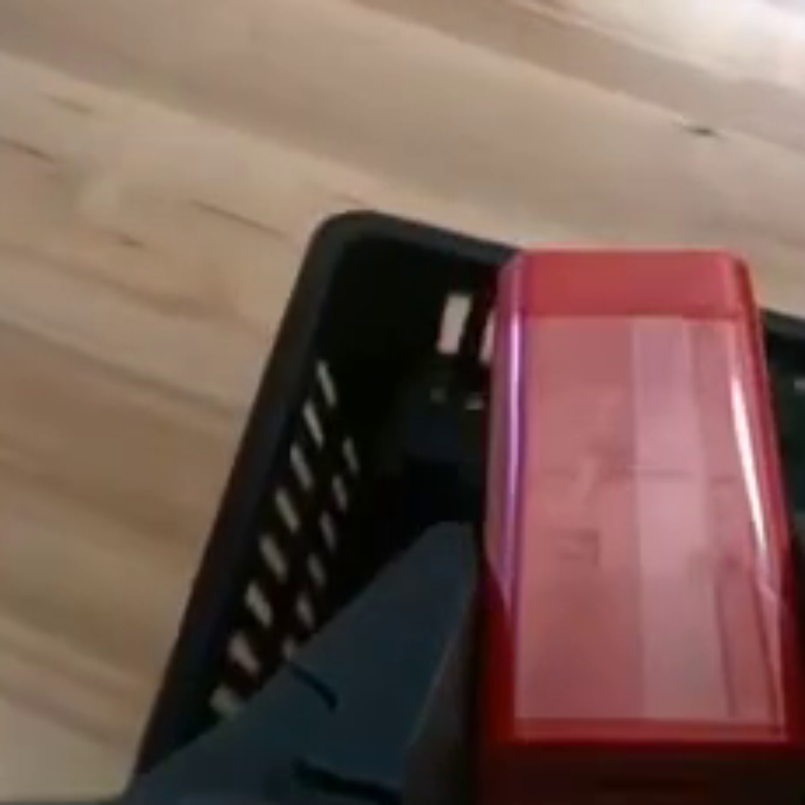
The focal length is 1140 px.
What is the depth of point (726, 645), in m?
0.089
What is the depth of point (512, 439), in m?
0.102
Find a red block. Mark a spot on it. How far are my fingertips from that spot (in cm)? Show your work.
Where the fingertips would meet: pixel (650, 556), depth ≈ 10.9 cm
Red block: pixel (628, 561), depth ≈ 9.3 cm
Ahead = object depth − fingertip depth = 9.3 − 10.9 = -1.6 cm
Right of the fingertips ≈ -0.3 cm
Down from the fingertips ≈ -0.2 cm
Distance = √(ahead² + right² + down²) = √((-1.6)² + (-0.3)² + (-0.2)²) = 1.6 cm
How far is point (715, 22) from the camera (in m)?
0.274
